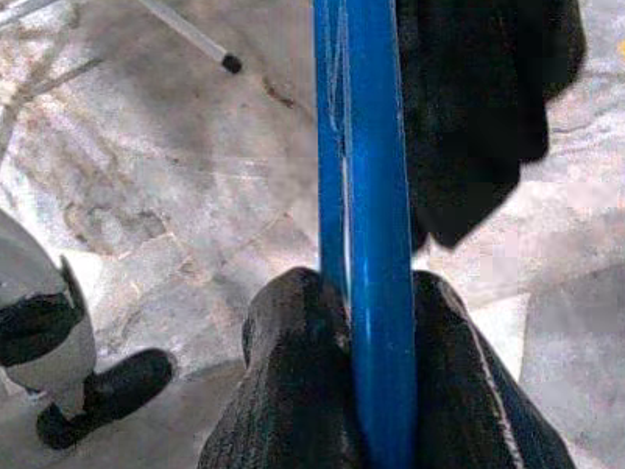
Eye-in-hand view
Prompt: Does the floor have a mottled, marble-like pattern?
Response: Yes, the floor has a mottled, marble-like pattern.

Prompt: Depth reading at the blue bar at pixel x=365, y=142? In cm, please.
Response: 7.5

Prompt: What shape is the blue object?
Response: Long, narrow and straight

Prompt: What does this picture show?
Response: A glossy blue strip runs down the middle of the view between dark fabric-like shapes, above a grey and white marbled floor with a dark shoe-like object at the lower left.

